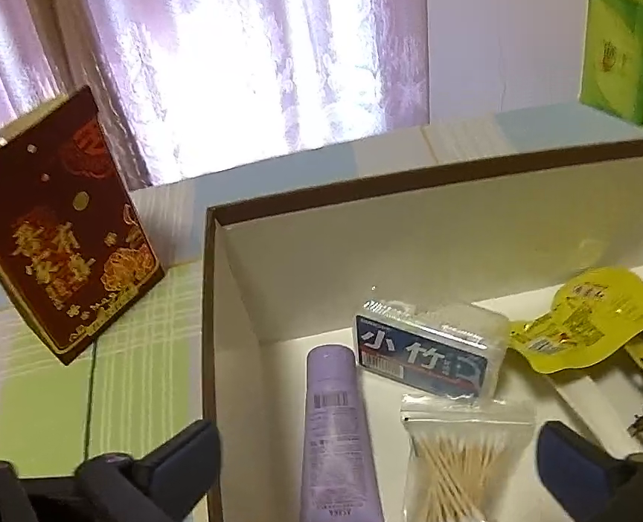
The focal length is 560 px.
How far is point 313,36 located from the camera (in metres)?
1.262

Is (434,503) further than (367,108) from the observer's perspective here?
No

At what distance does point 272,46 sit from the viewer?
49.89 inches

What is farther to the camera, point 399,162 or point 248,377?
point 399,162

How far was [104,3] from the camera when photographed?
1070mm

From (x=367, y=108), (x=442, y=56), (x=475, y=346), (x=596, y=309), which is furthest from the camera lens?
(x=367, y=108)

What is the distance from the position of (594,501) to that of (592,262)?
0.280 m

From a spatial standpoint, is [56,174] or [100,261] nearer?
[56,174]

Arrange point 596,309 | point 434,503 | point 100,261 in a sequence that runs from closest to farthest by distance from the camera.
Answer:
point 434,503 → point 596,309 → point 100,261

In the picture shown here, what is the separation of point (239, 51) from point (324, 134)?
33.4 centimetres

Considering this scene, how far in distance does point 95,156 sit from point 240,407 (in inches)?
7.12

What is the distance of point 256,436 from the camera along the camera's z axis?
0.267 meters

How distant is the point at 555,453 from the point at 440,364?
170 millimetres

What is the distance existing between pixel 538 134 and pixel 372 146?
160 millimetres

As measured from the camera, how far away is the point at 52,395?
350 millimetres

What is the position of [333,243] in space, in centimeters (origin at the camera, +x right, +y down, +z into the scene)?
(0.6, -1.0, 30.3)

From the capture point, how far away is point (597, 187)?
0.973 ft

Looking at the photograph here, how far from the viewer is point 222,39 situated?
1.231 meters

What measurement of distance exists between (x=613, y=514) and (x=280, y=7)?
1301 mm

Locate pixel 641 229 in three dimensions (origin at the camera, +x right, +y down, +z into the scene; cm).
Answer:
(21.2, -2.4, 32.6)

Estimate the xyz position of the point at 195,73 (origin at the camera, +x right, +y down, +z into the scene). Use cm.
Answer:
(-31.0, -45.2, 126.9)

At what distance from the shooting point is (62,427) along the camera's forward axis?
1.084ft

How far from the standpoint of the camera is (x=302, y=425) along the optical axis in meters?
0.314
